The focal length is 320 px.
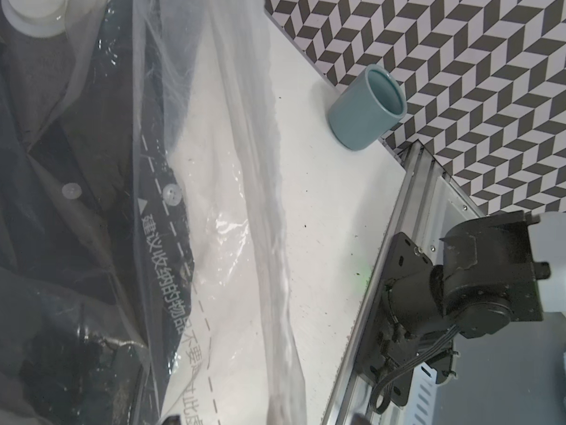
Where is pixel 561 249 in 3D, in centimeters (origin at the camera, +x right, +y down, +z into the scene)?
(19.2, 2.5, 25.2)

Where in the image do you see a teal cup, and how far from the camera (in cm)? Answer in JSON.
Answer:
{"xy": [365, 110], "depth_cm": 42.2}

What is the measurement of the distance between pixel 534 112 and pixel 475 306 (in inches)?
15.34

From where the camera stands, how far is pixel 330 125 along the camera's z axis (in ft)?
1.515

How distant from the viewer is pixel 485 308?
0.868 ft

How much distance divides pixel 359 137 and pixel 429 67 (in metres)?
0.182

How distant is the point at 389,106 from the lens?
46.1 centimetres

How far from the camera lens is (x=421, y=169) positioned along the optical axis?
56.2 centimetres

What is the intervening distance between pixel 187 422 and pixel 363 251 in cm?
27.5

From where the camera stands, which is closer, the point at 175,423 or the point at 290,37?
the point at 175,423

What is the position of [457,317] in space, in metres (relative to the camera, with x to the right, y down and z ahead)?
(0.142, 0.083, 0.284)

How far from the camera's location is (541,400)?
509 millimetres

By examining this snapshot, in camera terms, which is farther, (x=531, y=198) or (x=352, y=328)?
(x=531, y=198)

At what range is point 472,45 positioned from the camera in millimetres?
501

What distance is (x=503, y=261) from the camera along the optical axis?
0.266m

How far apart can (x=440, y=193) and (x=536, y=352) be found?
27.8 cm

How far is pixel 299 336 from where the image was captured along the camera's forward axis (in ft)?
0.994

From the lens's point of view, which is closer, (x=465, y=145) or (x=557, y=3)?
(x=557, y=3)
